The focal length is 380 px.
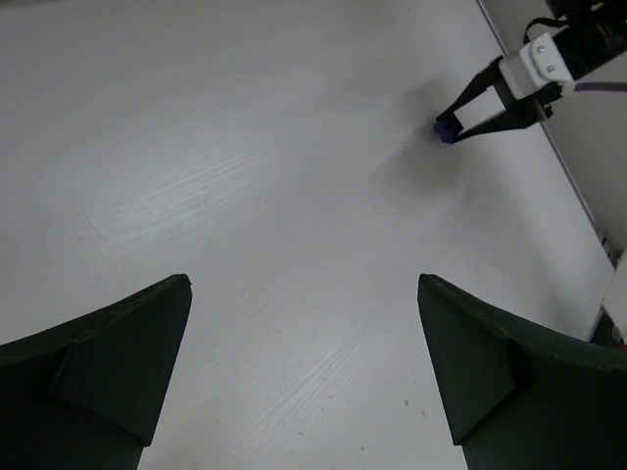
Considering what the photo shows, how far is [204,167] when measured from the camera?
345 millimetres

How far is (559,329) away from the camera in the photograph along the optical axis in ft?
1.96

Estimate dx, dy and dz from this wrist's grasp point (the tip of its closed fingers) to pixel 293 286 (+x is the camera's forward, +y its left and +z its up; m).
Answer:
(0.219, 0.016, -0.028)

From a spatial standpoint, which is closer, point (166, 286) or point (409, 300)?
point (166, 286)

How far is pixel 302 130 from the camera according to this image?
1.347 feet

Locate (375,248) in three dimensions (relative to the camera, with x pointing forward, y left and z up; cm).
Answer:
(43.1, -6.7, -0.9)

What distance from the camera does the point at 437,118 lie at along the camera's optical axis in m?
0.50

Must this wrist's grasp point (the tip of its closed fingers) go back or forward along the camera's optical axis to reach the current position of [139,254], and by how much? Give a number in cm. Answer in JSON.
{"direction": "forward", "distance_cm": 15.4}

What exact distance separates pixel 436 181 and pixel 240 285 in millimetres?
307

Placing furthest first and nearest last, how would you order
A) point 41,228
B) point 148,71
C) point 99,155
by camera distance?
point 148,71 → point 99,155 → point 41,228

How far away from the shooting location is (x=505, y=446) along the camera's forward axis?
0.08m

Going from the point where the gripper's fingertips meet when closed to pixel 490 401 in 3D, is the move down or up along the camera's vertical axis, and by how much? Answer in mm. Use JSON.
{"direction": "down", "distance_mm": 21}

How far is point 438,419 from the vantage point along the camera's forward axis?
0.43 meters

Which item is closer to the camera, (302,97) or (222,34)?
(222,34)

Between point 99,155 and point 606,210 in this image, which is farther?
point 606,210

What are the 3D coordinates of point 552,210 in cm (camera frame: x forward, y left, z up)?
(65.8, -40.8, 5.3)

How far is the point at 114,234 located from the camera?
29.6 cm

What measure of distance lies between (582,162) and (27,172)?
2.913 feet

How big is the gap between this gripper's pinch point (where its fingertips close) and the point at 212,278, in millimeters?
199

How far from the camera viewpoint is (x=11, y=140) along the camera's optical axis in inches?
10.78

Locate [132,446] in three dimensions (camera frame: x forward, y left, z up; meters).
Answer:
(0.105, 0.051, -0.057)

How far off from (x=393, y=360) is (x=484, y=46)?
556mm

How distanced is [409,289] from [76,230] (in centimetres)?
33.7

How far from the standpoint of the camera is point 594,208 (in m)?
0.78

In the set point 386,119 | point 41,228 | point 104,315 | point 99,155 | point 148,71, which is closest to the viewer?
point 104,315

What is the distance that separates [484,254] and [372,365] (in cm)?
24.9

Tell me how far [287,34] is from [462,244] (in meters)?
0.34
